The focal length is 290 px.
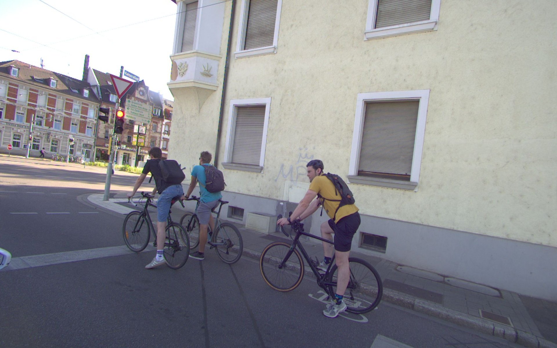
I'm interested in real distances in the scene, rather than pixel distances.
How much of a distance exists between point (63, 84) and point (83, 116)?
605 centimetres

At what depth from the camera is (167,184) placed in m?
4.39

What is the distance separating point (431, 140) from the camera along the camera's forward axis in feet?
19.6

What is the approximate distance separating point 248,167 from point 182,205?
3.89 m

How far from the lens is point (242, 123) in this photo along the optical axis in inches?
348

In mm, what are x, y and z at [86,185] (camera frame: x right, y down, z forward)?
(-9932, 169, 14679)

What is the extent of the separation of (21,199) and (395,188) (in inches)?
405

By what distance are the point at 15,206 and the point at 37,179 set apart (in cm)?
870

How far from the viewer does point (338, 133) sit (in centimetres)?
700

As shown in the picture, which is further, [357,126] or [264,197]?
[264,197]

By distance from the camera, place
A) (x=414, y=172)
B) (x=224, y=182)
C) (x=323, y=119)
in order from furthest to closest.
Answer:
(x=323, y=119) → (x=414, y=172) → (x=224, y=182)

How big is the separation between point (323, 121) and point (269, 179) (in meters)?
2.14

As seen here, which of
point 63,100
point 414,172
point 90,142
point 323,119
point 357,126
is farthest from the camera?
point 90,142

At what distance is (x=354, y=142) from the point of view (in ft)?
22.3

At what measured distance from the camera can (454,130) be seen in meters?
5.77

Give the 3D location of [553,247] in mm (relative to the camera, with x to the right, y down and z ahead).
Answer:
(4698, 1085, 4905)

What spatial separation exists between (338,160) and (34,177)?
51.9 feet

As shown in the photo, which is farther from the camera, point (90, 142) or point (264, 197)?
point (90, 142)

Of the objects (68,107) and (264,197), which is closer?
(264,197)

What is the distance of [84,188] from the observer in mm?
13099

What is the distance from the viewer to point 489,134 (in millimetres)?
5493

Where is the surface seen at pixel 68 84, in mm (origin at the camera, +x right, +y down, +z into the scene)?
(-38612, -17038, 52324)

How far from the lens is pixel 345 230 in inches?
138
